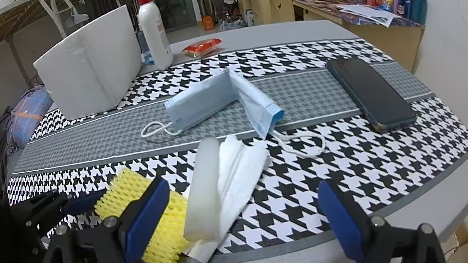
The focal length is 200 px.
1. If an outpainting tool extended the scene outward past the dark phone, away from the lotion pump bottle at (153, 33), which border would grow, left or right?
right
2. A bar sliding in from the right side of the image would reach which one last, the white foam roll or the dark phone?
the white foam roll
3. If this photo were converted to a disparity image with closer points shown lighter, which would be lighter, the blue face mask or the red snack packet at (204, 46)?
the blue face mask
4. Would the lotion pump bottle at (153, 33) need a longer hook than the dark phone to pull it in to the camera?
yes
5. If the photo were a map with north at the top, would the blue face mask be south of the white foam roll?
no
